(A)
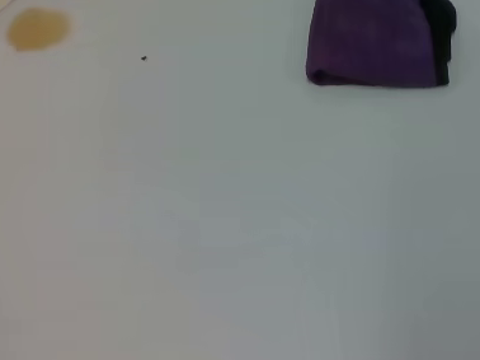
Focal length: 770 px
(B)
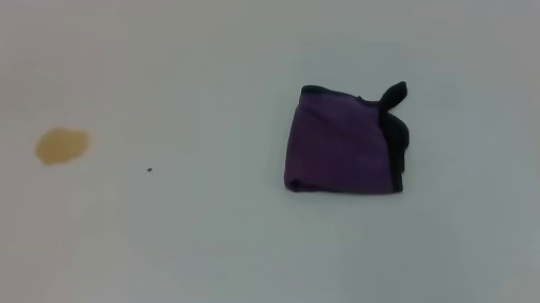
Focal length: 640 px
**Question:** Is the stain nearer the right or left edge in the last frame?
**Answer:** Left

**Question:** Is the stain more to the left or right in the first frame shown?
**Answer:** Left

